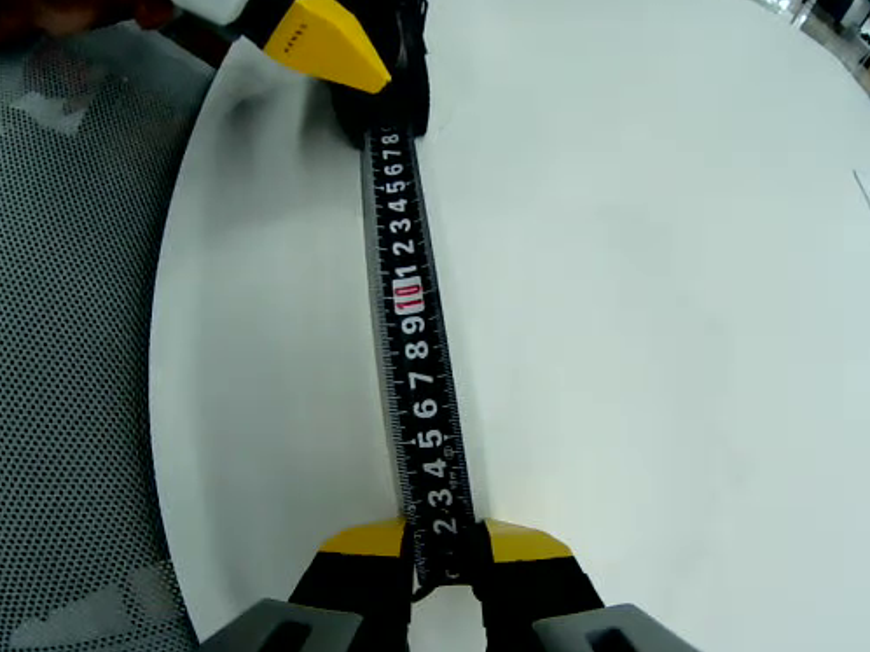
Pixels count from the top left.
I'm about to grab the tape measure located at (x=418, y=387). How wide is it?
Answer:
Roughly 2.4 cm
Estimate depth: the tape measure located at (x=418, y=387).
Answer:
Roughly 12.4 cm
